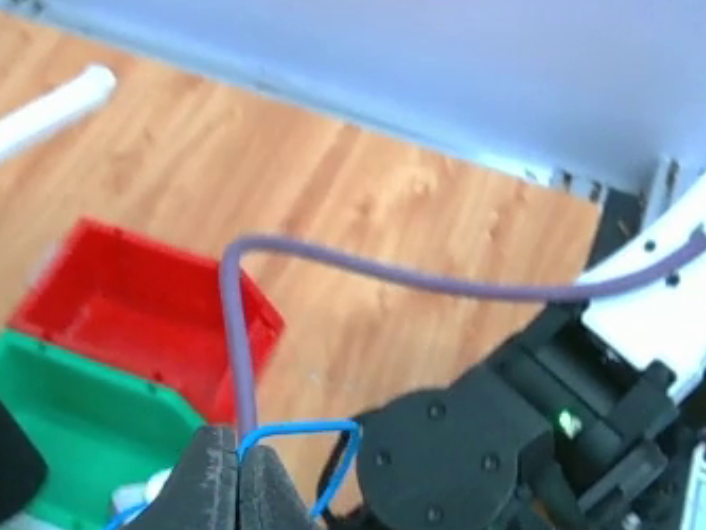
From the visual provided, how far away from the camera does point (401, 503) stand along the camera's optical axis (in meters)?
0.32

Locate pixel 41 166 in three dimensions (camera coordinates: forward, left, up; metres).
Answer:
(0.851, 0.297, 0.094)

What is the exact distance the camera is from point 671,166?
3.112 ft

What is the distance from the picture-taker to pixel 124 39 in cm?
104.1

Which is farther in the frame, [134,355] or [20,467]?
[134,355]

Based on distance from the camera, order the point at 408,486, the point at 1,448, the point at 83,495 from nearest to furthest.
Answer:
the point at 408,486
the point at 1,448
the point at 83,495

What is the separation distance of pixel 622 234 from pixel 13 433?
0.63m

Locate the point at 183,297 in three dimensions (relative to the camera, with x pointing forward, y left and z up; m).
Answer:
(0.737, 0.140, -0.027)

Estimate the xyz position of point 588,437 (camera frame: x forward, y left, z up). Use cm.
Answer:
(39.5, -9.8, -7.3)

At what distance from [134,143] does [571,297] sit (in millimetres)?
583

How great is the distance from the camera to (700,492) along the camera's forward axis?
0.72 m

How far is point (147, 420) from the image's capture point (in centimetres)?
65.1

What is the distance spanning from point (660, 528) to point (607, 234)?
313mm

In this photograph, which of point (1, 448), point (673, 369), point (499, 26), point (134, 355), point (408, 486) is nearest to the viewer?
point (408, 486)

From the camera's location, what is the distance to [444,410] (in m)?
0.34

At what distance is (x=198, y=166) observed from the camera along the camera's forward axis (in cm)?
87.5

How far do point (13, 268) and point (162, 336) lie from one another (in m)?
0.15

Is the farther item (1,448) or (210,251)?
(210,251)

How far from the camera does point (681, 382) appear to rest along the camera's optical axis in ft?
1.28

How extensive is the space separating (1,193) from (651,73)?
1.997 feet

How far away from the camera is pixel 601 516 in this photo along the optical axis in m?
0.40

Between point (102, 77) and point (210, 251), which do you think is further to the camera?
point (102, 77)

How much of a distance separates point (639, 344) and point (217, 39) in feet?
2.44
